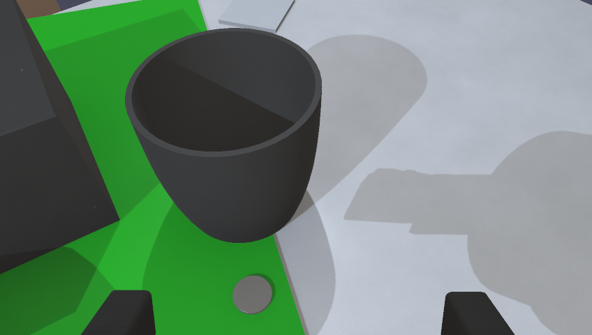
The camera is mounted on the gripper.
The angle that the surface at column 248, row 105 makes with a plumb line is 8 deg.
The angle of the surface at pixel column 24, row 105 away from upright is 90 deg.
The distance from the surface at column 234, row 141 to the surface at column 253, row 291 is 96 millimeters.
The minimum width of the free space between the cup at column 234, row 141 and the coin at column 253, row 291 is 19 millimeters.
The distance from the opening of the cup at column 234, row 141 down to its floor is 80 millimeters.
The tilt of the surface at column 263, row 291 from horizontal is 0 deg.
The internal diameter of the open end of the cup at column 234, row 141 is 81 millimeters.
